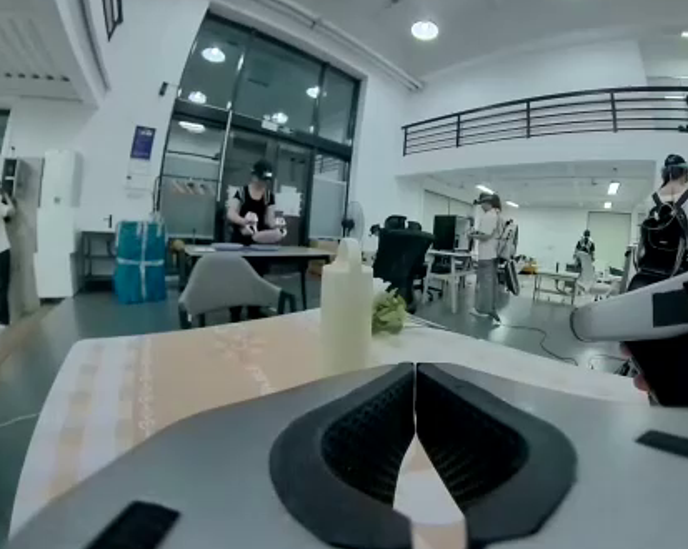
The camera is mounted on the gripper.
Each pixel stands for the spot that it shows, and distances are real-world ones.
The estimated distance from point [352, 143] to point [264, 145] is 1.99 metres.
The distance of point [548, 87] from point [428, 49] is about 2.84 metres.
From where the picture was taken, point [548, 87] is about 2.72 metres away.
The segment joining point [582, 35] and point [517, 42] has a length of 1.30 metres.
The estimated depth of point [264, 145] from the camera is 4.21 metres.
